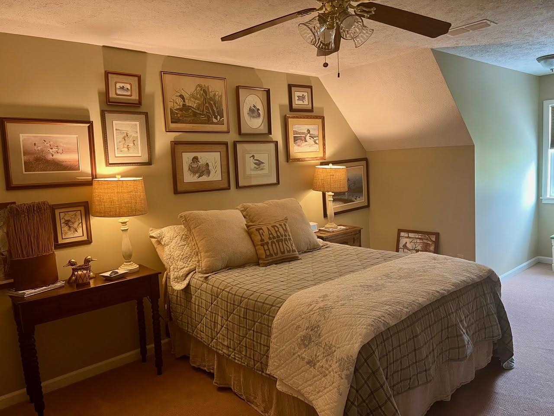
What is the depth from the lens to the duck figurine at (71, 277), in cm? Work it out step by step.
Edges: (72, 259), (68, 282)
Real size across the view ≈ 15.9 cm
Apparent size = √((72 - 68)² + (282 - 259)²) = 23 px
Focal length ≈ 410 px
Distance = focal length × real size / apparent size = 410 × 15.9 / 23 = 283.4 cm
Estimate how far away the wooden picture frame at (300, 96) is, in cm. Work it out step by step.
Edges: (300, 84), (300, 112)
Real size across the view ≈ 29.1 cm
Apparent size = 112 - 84 = 28 px
Distance = focal length × real size / apparent size = 410 × 29.1 / 28 = 426.1 cm
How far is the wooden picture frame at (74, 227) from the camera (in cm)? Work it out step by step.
Edges: (70, 202), (74, 245)
Real size across the view ≈ 30.6 cm
Apparent size = √((74 - 70)² + (245 - 202)²) = 43 px
Distance = focal length × real size / apparent size = 410 × 30.6 / 43 = 291.8 cm
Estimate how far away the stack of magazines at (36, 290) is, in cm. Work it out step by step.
Edges: (7, 295), (64, 284)
Real size across the view ≈ 35.1 cm
Apparent size = √((64 - 7)² + (295 - 284)²) = 58 px
Distance = focal length × real size / apparent size = 410 × 35.1 / 58 = 248.1 cm
